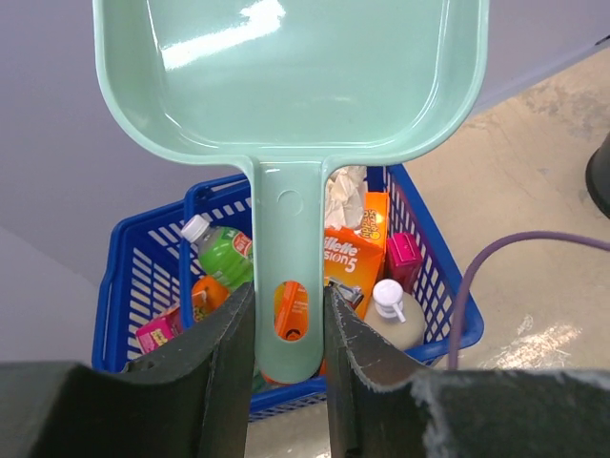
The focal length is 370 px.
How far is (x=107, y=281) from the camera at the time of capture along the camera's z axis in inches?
17.97

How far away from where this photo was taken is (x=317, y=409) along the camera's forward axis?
0.514m

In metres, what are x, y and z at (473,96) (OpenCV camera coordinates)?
(0.056, -0.046, 0.127)

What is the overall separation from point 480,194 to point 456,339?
380 millimetres

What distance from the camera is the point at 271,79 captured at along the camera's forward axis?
0.151 m

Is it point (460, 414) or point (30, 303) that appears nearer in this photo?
point (460, 414)

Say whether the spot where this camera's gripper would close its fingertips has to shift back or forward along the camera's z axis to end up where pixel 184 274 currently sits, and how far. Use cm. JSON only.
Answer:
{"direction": "forward", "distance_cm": 26.2}

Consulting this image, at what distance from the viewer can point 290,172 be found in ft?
0.439

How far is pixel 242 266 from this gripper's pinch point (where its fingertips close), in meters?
0.283

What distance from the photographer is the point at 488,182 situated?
646 millimetres

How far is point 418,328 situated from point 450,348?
0.291 ft

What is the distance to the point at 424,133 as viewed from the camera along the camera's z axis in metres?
0.141

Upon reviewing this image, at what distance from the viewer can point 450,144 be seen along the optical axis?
0.712 m

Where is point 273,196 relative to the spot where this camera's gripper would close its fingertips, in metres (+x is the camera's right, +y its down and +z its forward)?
(-0.006, -0.037, -0.014)

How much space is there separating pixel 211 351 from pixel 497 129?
0.762 meters

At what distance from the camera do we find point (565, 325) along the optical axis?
1.628ft

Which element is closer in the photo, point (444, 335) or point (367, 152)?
point (367, 152)

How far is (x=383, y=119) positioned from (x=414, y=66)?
2.4cm

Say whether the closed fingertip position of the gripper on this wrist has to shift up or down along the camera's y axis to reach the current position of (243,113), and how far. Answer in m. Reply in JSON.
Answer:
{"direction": "up", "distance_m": 0.074}

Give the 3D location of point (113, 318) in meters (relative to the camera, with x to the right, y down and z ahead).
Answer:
(-0.231, 0.101, 0.432)

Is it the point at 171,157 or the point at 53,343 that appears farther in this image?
the point at 53,343

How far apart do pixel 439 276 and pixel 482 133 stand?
0.446 meters

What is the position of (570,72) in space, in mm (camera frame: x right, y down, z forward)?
(521, -321, 738)

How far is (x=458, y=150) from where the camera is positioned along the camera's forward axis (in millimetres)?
699

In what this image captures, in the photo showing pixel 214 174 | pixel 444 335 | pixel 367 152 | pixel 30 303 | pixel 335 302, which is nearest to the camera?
pixel 335 302

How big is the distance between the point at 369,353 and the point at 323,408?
0.485 metres

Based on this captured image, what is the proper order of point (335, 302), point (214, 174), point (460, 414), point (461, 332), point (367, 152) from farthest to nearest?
1. point (214, 174)
2. point (461, 332)
3. point (367, 152)
4. point (335, 302)
5. point (460, 414)
